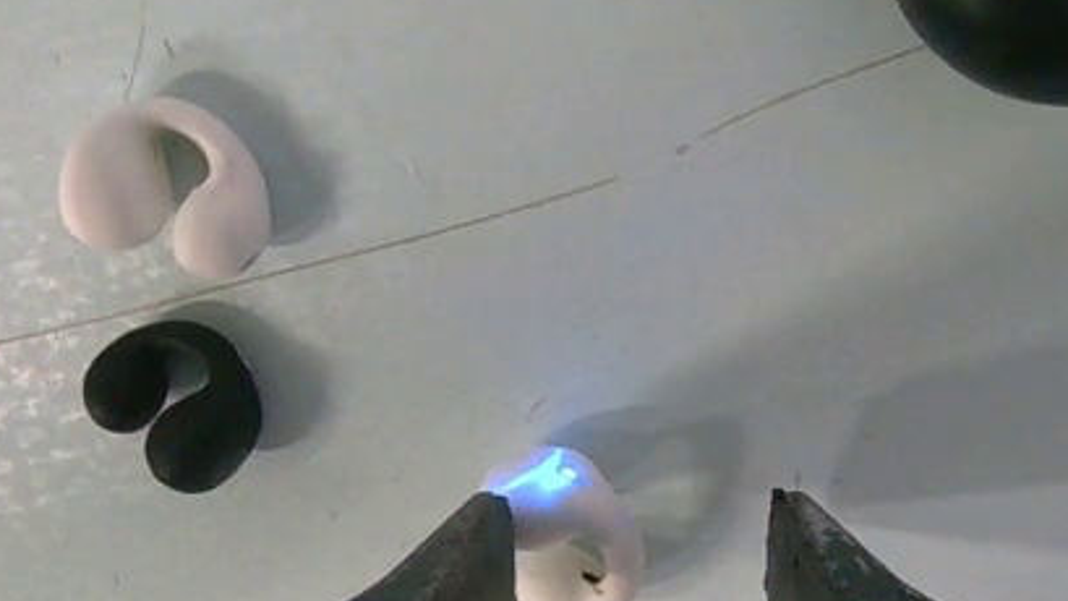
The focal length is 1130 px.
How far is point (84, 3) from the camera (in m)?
0.152
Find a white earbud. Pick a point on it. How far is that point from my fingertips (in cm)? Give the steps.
Where the fingertips would meet: at (640, 515), depth ≈ 14.9 cm
White earbud: at (116, 184), depth ≈ 15.2 cm
Ahead = object depth - fingertip depth = 15.2 - 14.9 = 0.3 cm
Right of the fingertips ≈ -7.1 cm
Down from the fingertips ≈ -4.5 cm
Distance = sqrt(ahead^2 + right^2 + down^2) = sqrt(0.3^2 + (-7.1)^2 + (-4.5)^2) = 8.4 cm
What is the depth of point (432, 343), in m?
0.160
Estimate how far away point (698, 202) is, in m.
0.141
